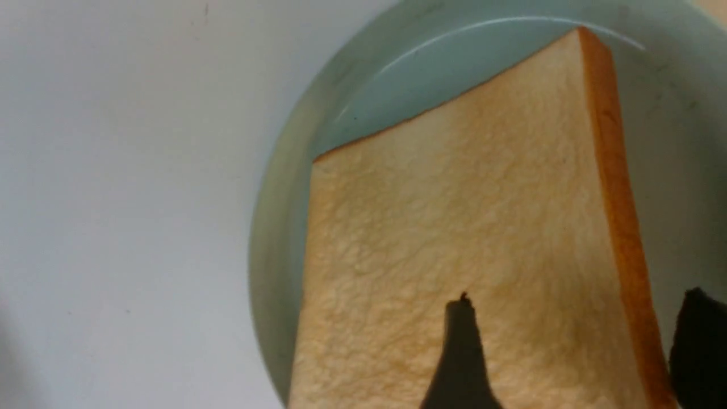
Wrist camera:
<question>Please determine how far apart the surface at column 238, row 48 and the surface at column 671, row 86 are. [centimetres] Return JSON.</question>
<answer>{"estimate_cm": 20.0}</answer>
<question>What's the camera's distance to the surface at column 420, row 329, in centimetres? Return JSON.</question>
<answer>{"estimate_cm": 16.1}</answer>
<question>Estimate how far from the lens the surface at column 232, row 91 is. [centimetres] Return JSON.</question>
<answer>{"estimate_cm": 26.3}</answer>
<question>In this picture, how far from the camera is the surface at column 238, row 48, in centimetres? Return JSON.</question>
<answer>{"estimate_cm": 26.7}</answer>
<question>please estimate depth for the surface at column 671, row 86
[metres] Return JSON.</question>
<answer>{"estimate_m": 0.156}</answer>
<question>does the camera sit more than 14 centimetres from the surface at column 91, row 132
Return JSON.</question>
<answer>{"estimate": true}</answer>
